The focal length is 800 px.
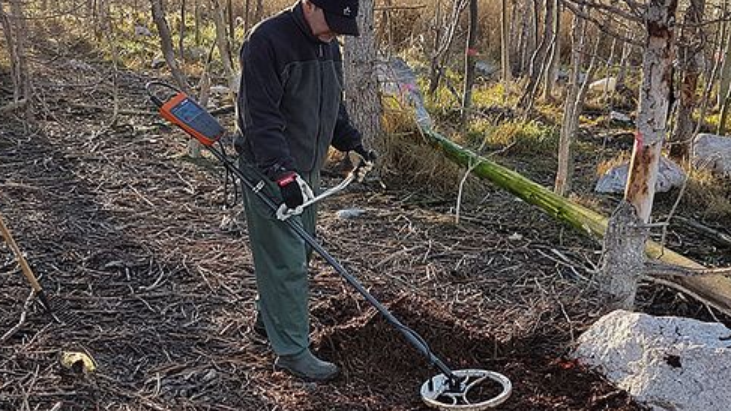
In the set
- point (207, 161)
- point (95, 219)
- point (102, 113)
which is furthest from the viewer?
point (102, 113)

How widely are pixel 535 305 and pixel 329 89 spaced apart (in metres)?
1.49

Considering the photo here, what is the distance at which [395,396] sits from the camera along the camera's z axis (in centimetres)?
321

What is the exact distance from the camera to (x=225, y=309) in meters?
4.02

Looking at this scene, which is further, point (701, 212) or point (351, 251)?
point (701, 212)

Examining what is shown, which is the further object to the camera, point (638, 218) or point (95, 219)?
point (95, 219)

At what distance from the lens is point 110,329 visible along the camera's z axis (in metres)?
3.74

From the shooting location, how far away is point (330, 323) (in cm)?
385

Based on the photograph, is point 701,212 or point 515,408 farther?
point 701,212

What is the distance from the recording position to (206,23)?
1505cm

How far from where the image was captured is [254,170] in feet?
11.1

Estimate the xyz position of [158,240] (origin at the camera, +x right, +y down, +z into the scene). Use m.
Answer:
(-1.20, 0.20, 4.79)

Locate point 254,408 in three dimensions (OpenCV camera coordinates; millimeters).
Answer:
(-426, 788, 3175)

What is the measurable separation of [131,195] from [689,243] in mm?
3774

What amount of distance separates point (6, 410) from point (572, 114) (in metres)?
3.58

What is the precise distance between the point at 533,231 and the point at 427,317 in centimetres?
158

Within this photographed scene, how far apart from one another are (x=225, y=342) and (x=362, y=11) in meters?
2.84

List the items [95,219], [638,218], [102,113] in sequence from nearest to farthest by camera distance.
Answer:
[638,218]
[95,219]
[102,113]

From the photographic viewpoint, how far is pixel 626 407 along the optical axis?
9.61ft

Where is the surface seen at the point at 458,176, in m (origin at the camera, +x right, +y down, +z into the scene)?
(0.71, -0.22, 5.99)

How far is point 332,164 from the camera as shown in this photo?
6.36m

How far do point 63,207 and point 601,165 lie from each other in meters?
4.10

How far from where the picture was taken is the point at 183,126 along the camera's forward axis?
11.0ft
